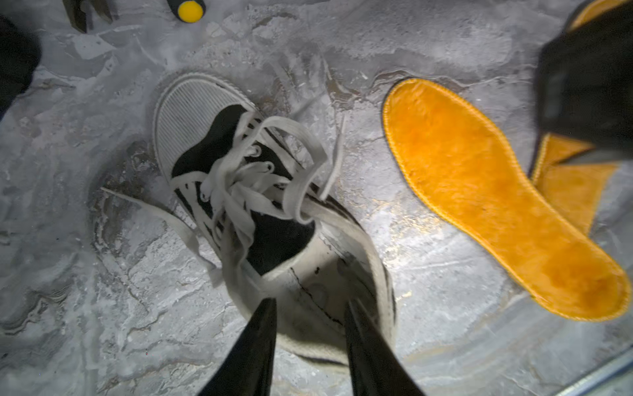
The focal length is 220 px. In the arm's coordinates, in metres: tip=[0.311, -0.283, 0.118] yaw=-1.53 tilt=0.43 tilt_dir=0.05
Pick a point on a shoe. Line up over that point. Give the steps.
Shoe: at (249, 167)
Where the gripper would land: (312, 242)
Error right in the picture: about -0.037 m
Error up in the picture: about 0.061 m
Picture right, in the arm's axes = (cos(yaw), sin(yaw)) = (cos(-1.53), sin(-1.53)) = (0.041, -0.999)
Picture up, in the arm's axes = (-sin(yaw), cos(yaw)) = (0.999, 0.041)
Move = error right * picture right + error up * picture up = -0.037 * (0.041, -0.999) + 0.061 * (0.999, 0.041) = (0.059, 0.039) m
New position = tip + move = (0.311, -0.283) + (0.059, 0.039) = (0.370, -0.244) m
Distance to move = sqrt(0.059^2 + 0.039^2) = 0.071 m
Lined up already (within 0.02 m)? 0.071 >= 0.02, so no
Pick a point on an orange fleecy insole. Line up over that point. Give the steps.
Orange fleecy insole: at (451, 150)
Where the gripper would land: (312, 242)
Error right in the picture: about 0.120 m
Error up in the picture: about 0.076 m
Picture right, in the arm's axes = (cos(yaw), sin(yaw)) = (cos(-1.53), sin(-1.53)) = (0.041, -0.999)
Picture up, in the arm's axes = (-sin(yaw), cos(yaw)) = (0.999, 0.041)
Move = error right * picture right + error up * picture up = 0.120 * (0.041, -0.999) + 0.076 * (0.999, 0.041) = (0.081, -0.117) m
New position = tip + move = (0.311, -0.283) + (0.081, -0.117) = (0.392, -0.400) m
Distance to move = sqrt(0.081^2 + (-0.117)^2) = 0.142 m
Lined up already (within 0.02 m)? 0.142 >= 0.02, so no
